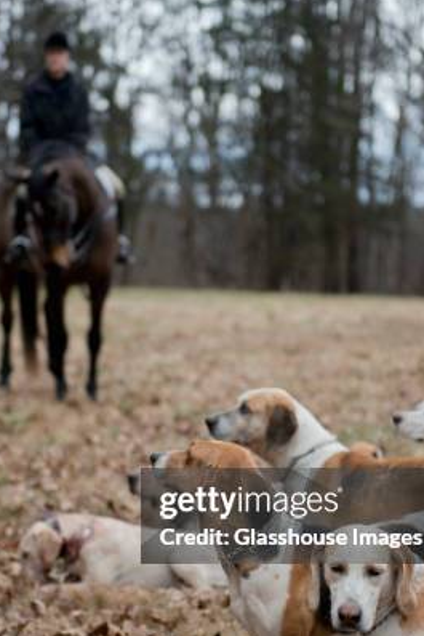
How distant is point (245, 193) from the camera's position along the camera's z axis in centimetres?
3965

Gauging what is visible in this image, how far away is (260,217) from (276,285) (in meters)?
3.26

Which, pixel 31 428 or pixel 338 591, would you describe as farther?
pixel 31 428

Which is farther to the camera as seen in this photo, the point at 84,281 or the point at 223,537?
the point at 84,281

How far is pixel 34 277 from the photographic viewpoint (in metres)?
13.0

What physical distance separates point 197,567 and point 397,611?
3.26 metres

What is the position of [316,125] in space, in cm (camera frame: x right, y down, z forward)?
(349, -644, 3482)

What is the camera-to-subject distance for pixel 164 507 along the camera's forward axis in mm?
5094

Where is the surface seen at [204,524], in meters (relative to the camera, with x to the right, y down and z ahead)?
(-0.03, 0.86, 4.29)

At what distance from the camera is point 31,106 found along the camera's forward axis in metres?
12.4

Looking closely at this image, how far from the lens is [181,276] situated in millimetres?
44684

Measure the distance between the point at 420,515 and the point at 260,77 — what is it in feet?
110

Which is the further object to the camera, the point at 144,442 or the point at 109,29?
the point at 109,29

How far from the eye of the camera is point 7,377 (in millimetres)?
12922

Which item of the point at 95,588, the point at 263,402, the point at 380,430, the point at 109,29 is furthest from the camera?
the point at 109,29

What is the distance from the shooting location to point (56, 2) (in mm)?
31859

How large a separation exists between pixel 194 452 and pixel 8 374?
29.5ft

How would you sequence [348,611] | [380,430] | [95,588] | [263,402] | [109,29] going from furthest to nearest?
[109,29], [380,430], [95,588], [263,402], [348,611]

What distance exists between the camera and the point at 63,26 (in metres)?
32.4

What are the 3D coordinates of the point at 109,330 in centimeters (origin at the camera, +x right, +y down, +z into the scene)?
(-185, 23, 1862)

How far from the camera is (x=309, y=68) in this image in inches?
1366

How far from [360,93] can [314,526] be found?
31.5m

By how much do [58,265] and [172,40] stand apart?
26.1 m
